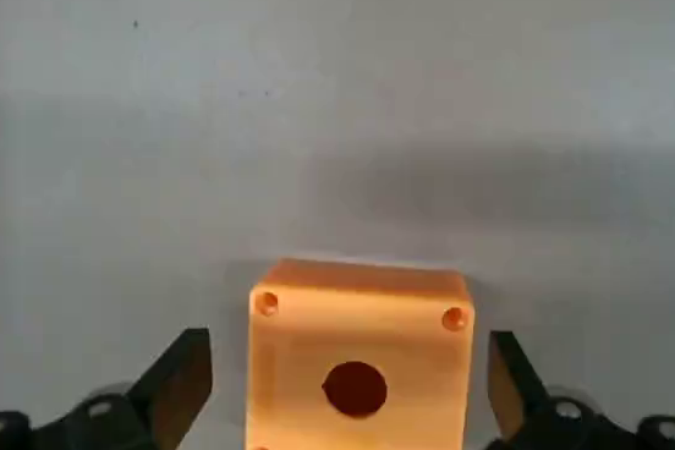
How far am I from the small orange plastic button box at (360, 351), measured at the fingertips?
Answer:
About 0.3in from the small orange plastic button box at (360, 351).
